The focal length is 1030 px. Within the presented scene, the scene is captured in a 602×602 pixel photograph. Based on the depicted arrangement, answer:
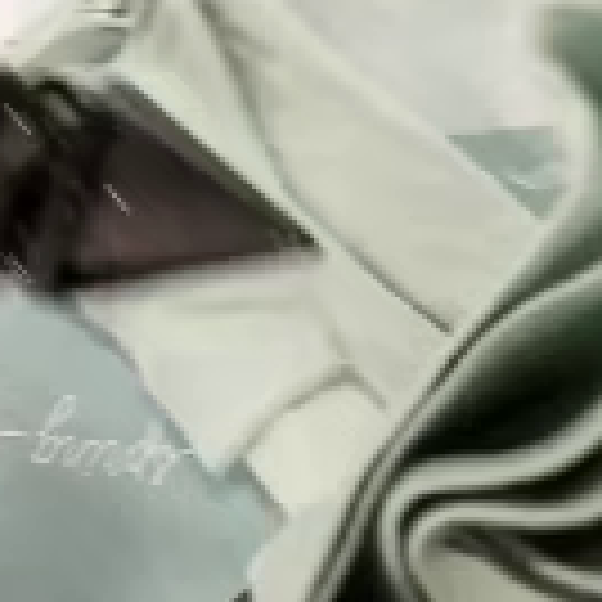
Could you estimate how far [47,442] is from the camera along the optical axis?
544 mm

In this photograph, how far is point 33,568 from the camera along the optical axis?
54.5cm

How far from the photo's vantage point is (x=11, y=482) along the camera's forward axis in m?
0.56

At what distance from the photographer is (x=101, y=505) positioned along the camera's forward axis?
1.706 ft

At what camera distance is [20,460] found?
0.56 metres

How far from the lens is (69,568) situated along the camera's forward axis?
529 mm
